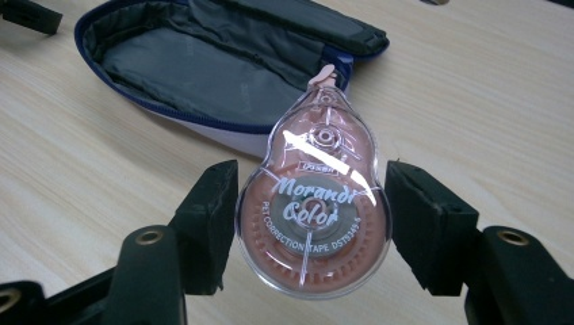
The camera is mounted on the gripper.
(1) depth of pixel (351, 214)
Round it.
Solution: 8 cm
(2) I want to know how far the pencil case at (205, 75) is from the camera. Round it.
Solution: 27 cm
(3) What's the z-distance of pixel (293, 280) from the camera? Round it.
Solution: 8 cm
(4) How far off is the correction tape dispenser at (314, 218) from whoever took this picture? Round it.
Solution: 8 cm
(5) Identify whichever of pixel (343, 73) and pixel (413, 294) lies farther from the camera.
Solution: pixel (343, 73)
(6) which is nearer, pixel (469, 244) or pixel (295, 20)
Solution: pixel (469, 244)
